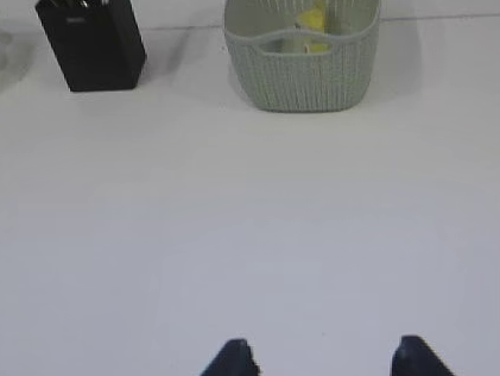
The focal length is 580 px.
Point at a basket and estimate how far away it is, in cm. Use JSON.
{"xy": [326, 81], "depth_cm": 57.3}
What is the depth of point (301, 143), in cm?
57.8
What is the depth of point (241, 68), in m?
0.580
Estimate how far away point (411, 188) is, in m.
0.527
